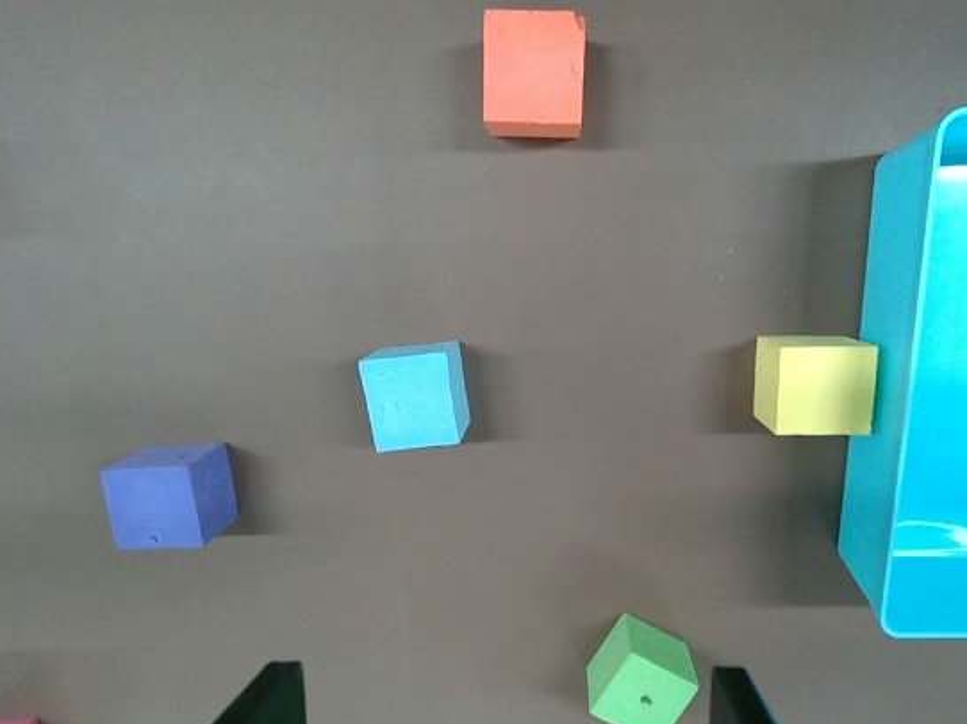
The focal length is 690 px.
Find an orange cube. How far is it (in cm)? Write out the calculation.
Pixel: (532, 49)
Endpoints: (484, 74), (582, 74)
Size in the image = 582 - 484 = 98 px
True size ~ 5.8 cm
Distance = focal length * true size / size in the image = 690 * 5.8 / 98 = 40.8 cm
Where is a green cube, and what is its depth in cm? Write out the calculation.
Pixel: (639, 676)
Endpoints: (594, 655), (687, 704)
Size in the image = sqrt((687 - 594)**2 + (704 - 655)**2) = 105 px
True size ~ 8.4 cm
Distance = focal length * true size / size in the image = 690 * 8.4 / 105 = 55.2 cm
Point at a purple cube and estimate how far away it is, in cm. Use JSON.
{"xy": [168, 494], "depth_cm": 47.4}
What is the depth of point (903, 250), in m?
0.42
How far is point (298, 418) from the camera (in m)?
0.52
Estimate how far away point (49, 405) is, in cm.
52.0
